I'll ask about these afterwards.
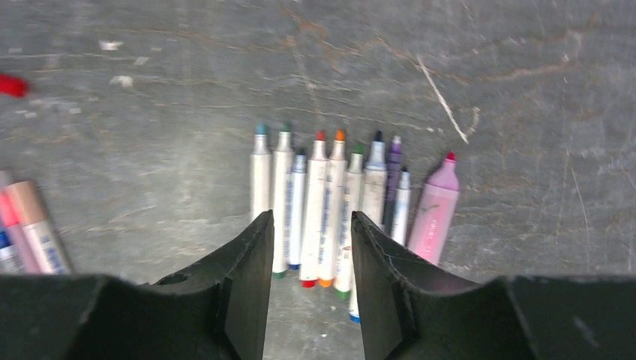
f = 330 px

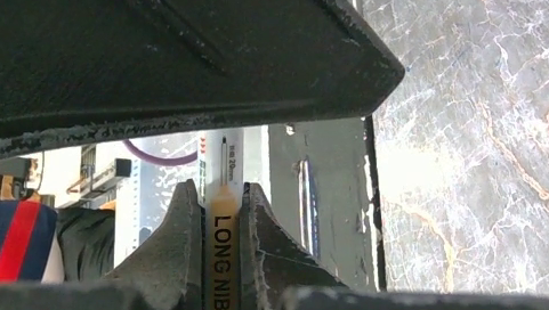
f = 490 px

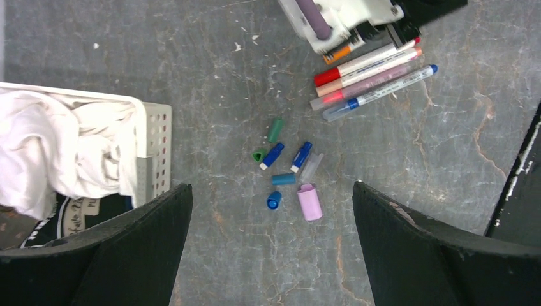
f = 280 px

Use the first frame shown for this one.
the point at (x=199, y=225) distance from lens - 9 inches.
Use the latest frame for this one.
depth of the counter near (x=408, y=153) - 13 inches.
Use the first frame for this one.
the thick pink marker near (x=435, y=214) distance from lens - 9 inches.
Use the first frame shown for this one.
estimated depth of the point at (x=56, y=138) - 9 inches.
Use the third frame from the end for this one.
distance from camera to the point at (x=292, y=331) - 10 inches.
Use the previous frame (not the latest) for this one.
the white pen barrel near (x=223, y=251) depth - 4 inches.
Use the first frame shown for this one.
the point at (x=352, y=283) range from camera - 9 inches.
